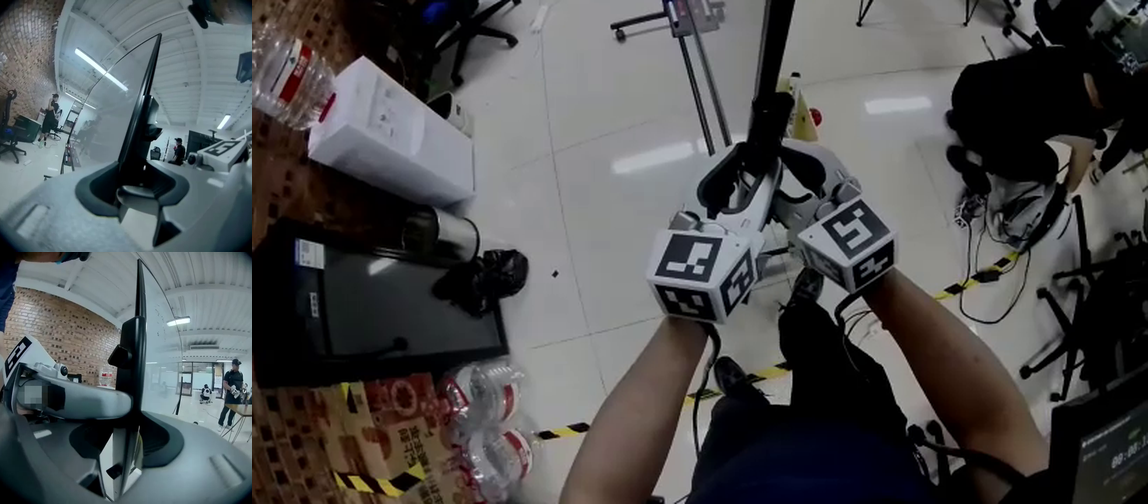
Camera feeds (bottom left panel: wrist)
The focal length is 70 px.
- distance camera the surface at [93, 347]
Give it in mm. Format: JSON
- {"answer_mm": 1228}
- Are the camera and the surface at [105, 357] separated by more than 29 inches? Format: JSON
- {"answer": true}
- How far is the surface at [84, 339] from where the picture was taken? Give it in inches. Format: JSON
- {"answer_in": 42.6}
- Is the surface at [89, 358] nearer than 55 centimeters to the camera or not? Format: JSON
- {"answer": false}
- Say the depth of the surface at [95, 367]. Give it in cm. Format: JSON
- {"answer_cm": 130.5}
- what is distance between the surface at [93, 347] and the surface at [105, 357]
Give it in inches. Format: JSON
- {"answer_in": 12.5}
